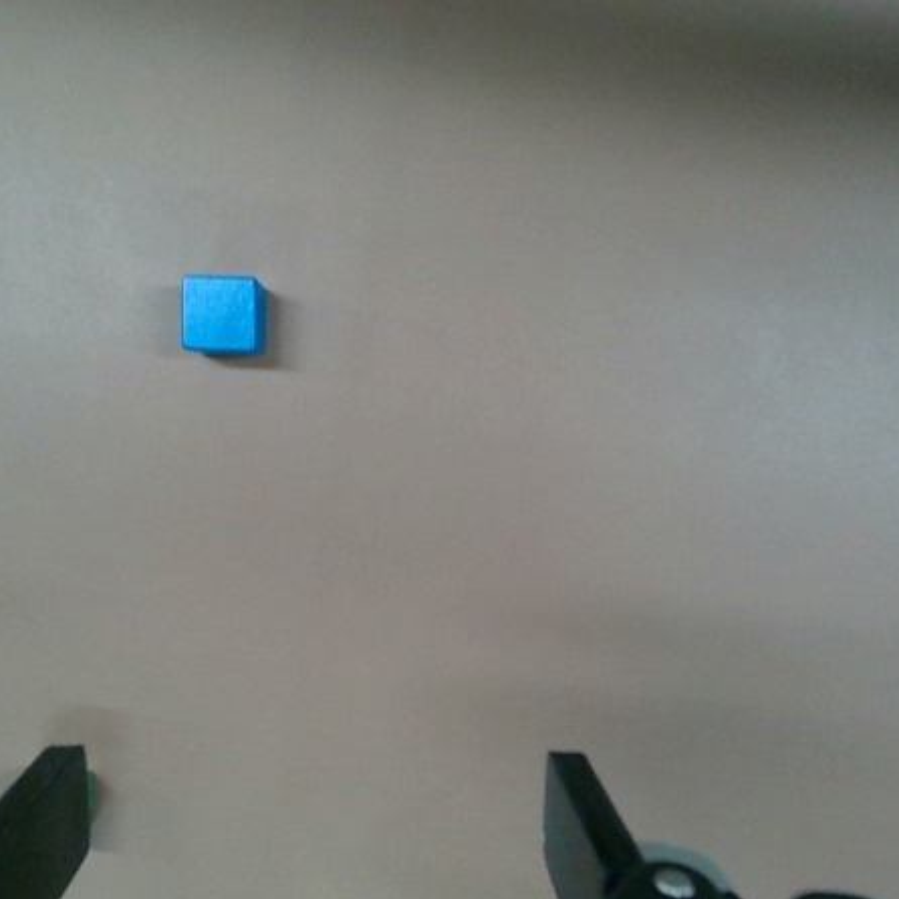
For the fingers to line up with the blue cube at [224, 315], the hand should shift 8.6 cm left.
Per the wrist feed, pointing the jaws at the blue cube at [224, 315] needs a move up.
In the pointing direction, the distance still to close between the jaws and the blue cube at [224, 315] is 37.1 cm.
